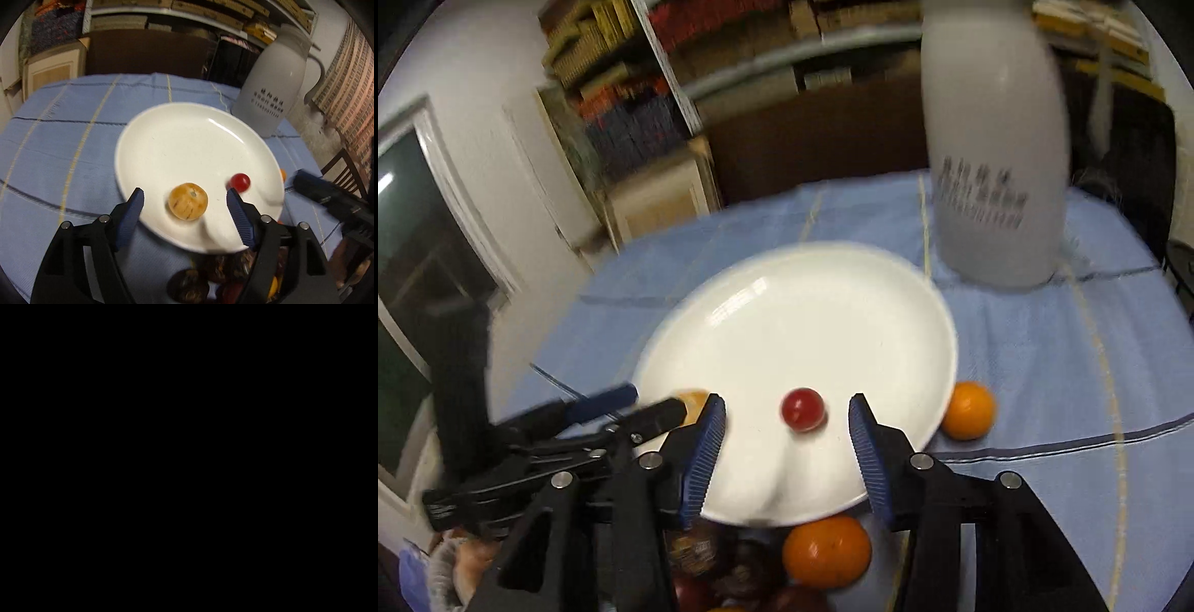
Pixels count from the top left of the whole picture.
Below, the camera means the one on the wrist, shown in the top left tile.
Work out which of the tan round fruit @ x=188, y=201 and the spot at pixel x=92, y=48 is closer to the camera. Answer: tan round fruit @ x=188, y=201
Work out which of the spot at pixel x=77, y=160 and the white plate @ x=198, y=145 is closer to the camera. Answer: spot at pixel x=77, y=160
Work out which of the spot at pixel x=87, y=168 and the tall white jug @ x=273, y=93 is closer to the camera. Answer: spot at pixel x=87, y=168
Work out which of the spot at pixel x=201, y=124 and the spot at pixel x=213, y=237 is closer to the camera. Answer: spot at pixel x=213, y=237
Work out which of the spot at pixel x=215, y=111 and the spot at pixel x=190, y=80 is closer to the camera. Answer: spot at pixel x=215, y=111
